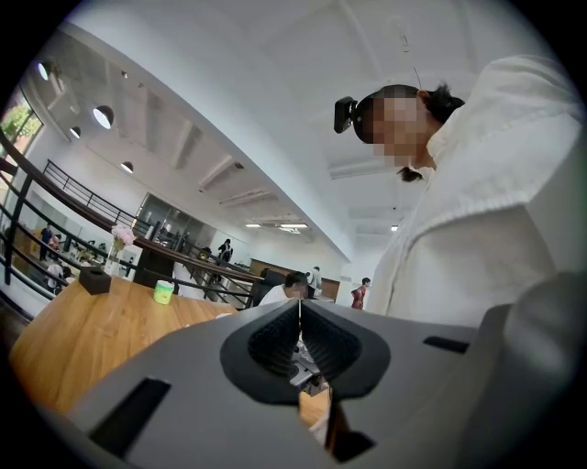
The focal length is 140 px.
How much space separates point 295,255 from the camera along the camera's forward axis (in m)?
5.774

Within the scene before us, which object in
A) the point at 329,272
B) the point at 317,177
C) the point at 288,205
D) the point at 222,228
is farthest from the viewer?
the point at 222,228

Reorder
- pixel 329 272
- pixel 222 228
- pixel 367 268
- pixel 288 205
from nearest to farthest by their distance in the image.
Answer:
pixel 288 205 < pixel 367 268 < pixel 329 272 < pixel 222 228

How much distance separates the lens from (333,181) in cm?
305.2

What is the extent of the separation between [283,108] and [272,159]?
991 millimetres

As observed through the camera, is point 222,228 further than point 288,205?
Yes

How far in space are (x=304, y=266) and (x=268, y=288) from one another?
13.335 ft

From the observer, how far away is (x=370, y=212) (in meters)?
3.646

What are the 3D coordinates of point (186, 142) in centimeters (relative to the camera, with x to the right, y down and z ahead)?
(-326.6, -275.8, 308.1)

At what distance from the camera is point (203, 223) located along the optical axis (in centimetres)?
589.5

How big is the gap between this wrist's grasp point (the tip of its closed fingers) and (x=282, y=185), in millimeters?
1827

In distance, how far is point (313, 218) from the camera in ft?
7.873

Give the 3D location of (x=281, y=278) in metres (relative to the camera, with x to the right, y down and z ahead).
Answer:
(-0.156, 0.505, 1.493)

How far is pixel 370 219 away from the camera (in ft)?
12.225

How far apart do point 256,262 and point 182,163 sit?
5.456m

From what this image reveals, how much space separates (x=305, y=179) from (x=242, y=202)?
430.0 cm

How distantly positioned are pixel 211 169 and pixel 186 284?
4.633 m

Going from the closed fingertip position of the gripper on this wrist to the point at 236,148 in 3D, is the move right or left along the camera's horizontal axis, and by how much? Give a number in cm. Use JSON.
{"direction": "left", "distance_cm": 62.3}

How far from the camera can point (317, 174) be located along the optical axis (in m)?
2.535

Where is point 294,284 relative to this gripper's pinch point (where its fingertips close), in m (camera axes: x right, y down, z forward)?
(-0.010, 0.396, 1.070)

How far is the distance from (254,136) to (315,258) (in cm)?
460.6

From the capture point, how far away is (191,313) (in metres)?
0.582

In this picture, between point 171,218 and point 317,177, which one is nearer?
point 317,177

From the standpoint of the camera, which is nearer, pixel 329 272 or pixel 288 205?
pixel 288 205

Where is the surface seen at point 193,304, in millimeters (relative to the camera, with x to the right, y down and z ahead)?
(-644, 453, 710)

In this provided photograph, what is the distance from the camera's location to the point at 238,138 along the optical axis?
4.048 ft

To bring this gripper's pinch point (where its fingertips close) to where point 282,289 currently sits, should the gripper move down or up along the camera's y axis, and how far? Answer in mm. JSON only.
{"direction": "down", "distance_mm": 476}
